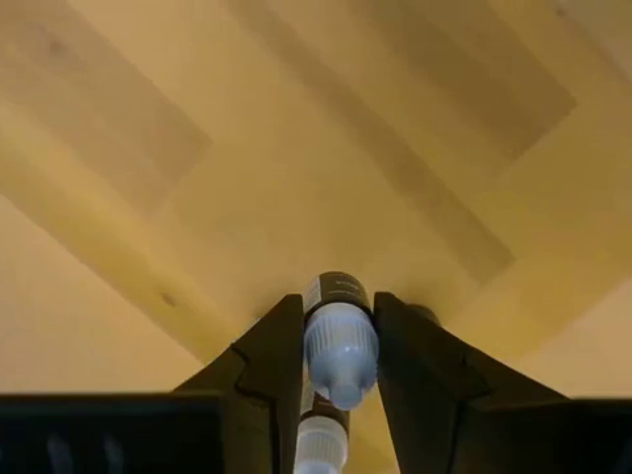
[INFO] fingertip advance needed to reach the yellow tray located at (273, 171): 1.8 inches
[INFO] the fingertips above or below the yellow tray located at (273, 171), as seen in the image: below
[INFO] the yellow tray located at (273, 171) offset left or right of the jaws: 0.8 inches to the left
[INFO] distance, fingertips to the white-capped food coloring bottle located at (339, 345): 0.8 inches
